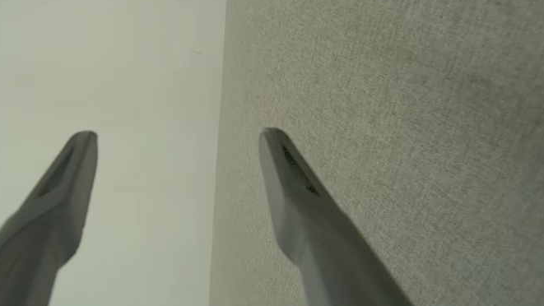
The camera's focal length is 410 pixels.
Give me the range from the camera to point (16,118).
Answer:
Looks like 60.9 centimeters.
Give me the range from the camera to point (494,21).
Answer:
Looks like 13.9 centimeters.
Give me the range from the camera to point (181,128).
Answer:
Looks like 71.8 centimeters.
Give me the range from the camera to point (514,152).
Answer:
Looks like 14.1 centimeters.
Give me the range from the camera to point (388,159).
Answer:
Looks like 19.2 centimeters.
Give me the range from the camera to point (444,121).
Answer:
Looks like 16.2 centimeters.
